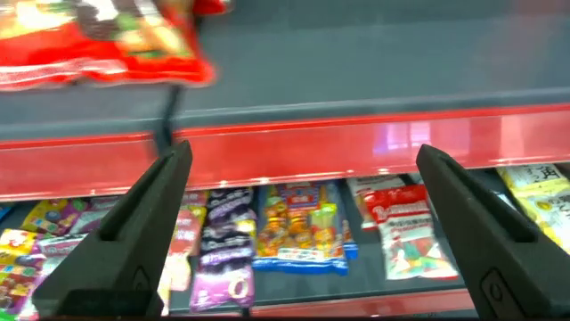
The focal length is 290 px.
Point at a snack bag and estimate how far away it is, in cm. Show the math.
Pixel: (396, 205)
Edges: (396, 188), (422, 276)
Span in pixels = √((422 − 396)² + (276 − 188)²) = 92 px
Real span ≈ 15.9 cm
Depth = focal length × real span / span in pixels = 290 × 15.9 / 92 = 50.1 cm
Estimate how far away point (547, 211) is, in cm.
54.7
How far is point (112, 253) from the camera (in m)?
0.07
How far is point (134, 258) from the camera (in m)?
0.08
